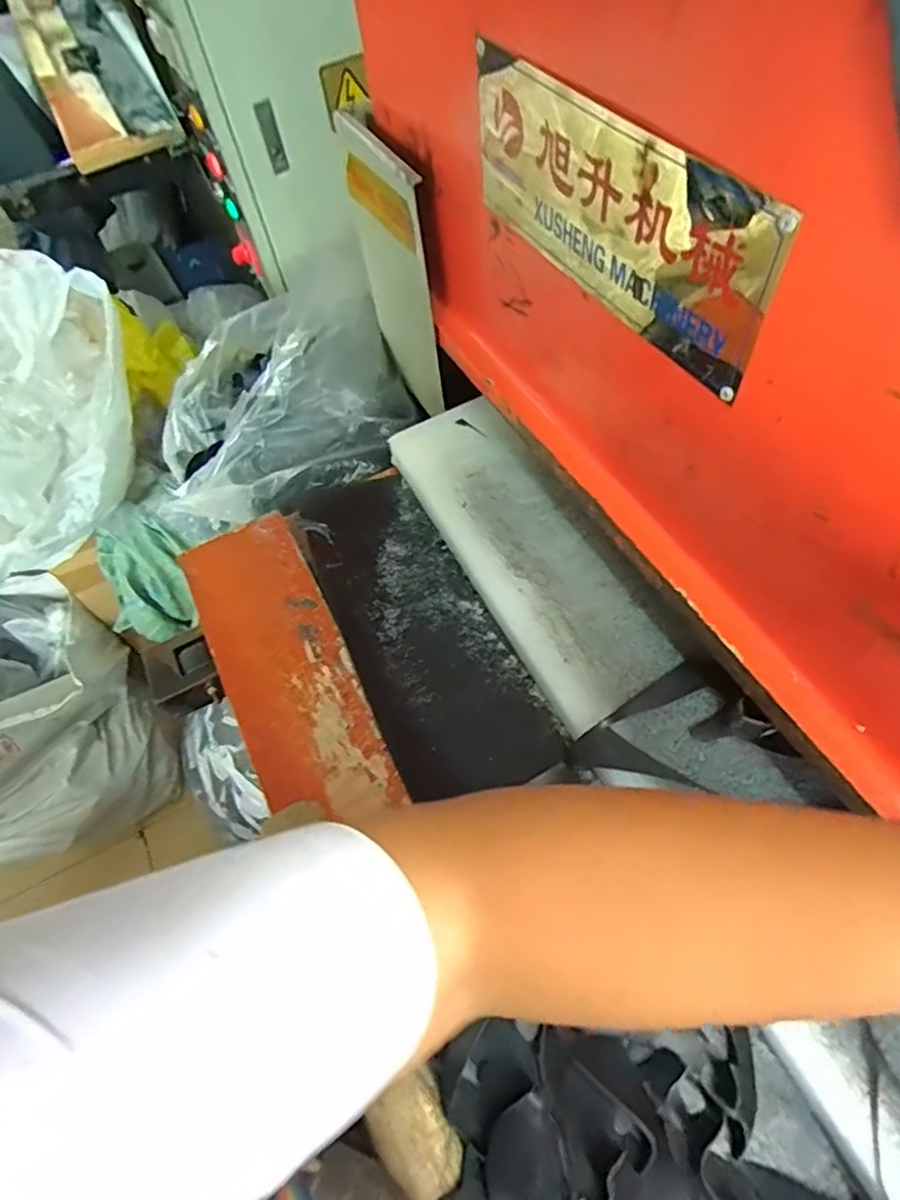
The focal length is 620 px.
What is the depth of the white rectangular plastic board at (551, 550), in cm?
57.9
